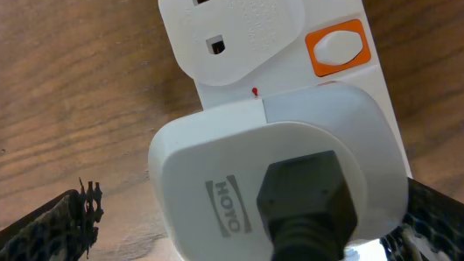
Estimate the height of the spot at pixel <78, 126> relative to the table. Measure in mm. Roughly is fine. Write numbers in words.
Zero millimetres
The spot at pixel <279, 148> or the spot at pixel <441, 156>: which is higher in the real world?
The spot at pixel <279, 148>
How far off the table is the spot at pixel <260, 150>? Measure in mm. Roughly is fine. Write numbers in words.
Sixty millimetres
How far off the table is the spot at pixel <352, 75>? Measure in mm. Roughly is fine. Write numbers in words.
Twenty-five millimetres
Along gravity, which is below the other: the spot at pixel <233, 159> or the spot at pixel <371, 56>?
The spot at pixel <371, 56>
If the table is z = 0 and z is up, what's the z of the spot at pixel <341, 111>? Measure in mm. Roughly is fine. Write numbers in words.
Fifty-six millimetres
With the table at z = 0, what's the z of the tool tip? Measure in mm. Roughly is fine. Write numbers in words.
Forty-two millimetres
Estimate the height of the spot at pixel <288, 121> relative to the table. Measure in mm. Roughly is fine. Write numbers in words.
Fifty-nine millimetres
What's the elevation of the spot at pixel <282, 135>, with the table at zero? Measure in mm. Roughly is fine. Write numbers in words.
Sixty millimetres
